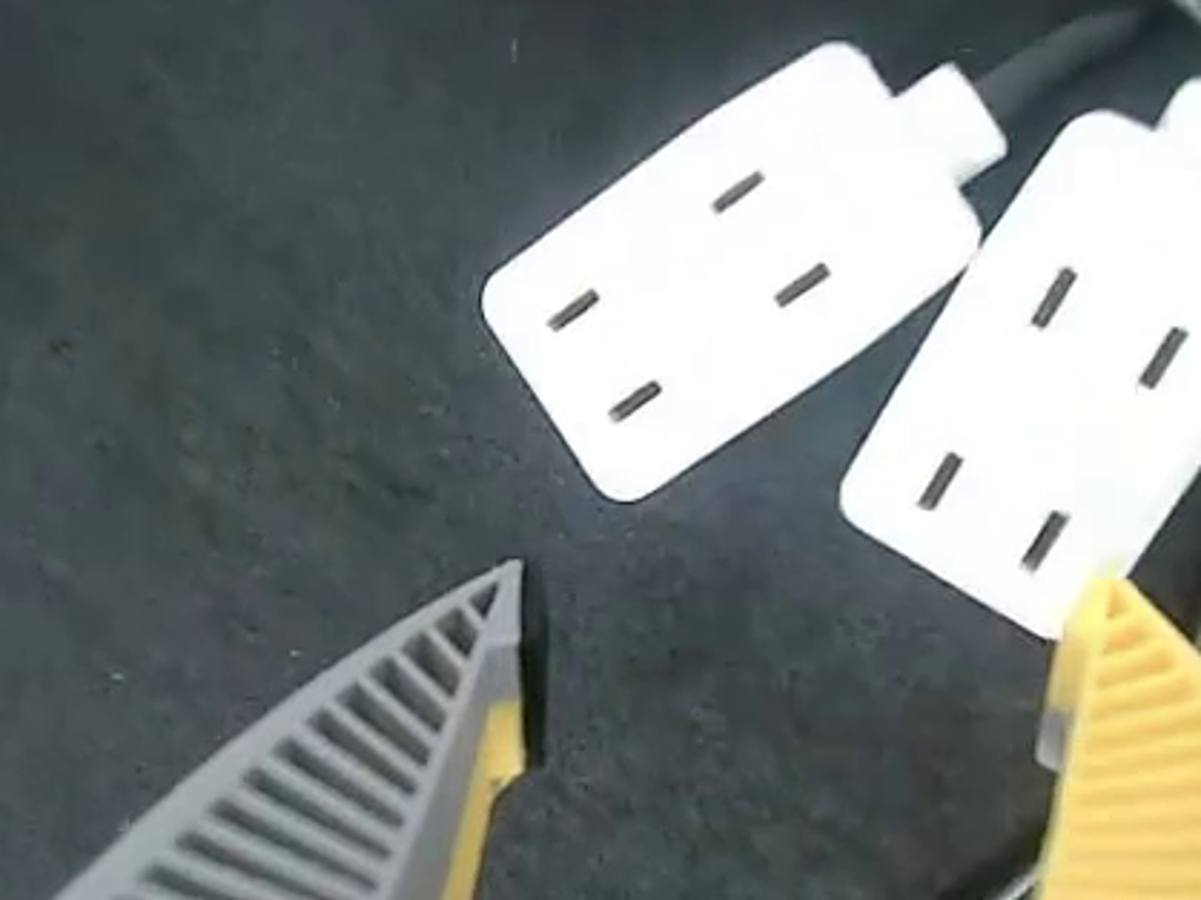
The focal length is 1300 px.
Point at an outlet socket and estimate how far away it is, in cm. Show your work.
Position in the image: (735, 265)
Opposite edges: (538, 398), (980, 104)
Apparent size = √((980 − 538)² + (398 − 104)²) = 531 px
True size ≈ 5.4 cm
Distance from the camera = focal length × true size ÷ apparent size = 1300 × 5.4 ÷ 531 = 13.2 cm
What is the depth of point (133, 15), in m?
0.166
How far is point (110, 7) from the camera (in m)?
0.167
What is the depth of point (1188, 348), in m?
0.123
